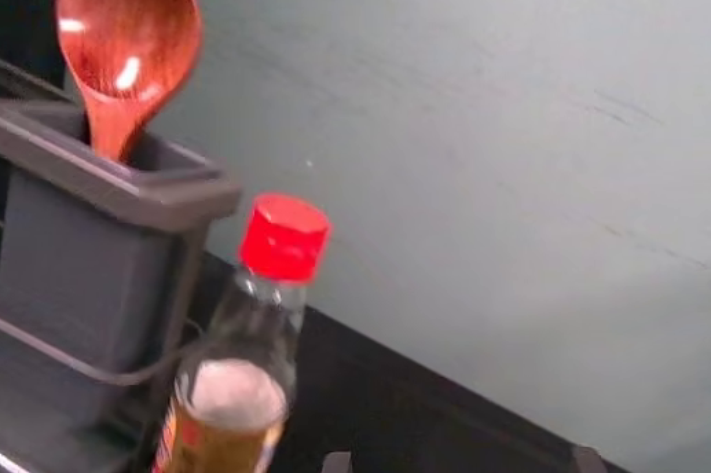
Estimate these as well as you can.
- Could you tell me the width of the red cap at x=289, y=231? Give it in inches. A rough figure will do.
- 1 inch
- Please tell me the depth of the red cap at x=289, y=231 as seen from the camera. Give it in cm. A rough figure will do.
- 19 centimeters
